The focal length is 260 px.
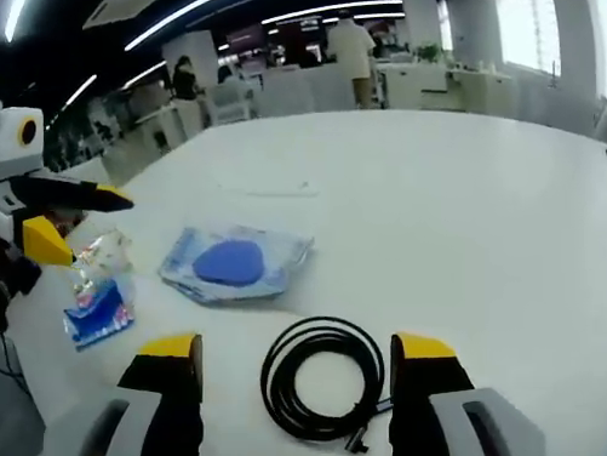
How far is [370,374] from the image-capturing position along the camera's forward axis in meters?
0.19

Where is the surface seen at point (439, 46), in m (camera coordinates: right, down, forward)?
(1.807, -2.319, 2.356)

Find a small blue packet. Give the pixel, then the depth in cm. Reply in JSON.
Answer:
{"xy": [97, 308], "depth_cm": 27.6}

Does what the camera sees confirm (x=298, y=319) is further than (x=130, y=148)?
No

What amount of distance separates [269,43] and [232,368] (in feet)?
11.99

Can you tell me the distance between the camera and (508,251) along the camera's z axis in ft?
0.86

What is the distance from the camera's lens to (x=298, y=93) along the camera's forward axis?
3.649ft

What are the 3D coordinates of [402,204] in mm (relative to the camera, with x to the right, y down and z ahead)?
(158, -37, 384)

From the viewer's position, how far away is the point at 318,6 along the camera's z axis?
11.566 feet

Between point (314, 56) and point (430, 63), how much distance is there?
151.7cm

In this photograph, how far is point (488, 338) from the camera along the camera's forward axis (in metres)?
0.19

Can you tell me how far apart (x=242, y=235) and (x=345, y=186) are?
8.20 inches

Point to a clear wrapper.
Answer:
(104, 254)

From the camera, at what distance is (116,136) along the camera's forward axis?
388.4 cm

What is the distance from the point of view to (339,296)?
10.89 inches

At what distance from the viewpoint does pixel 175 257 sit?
0.35 m

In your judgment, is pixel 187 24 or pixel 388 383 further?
pixel 187 24

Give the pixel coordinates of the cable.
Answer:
(325, 381)

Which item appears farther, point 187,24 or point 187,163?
point 187,24

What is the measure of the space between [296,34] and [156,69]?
3.24 m
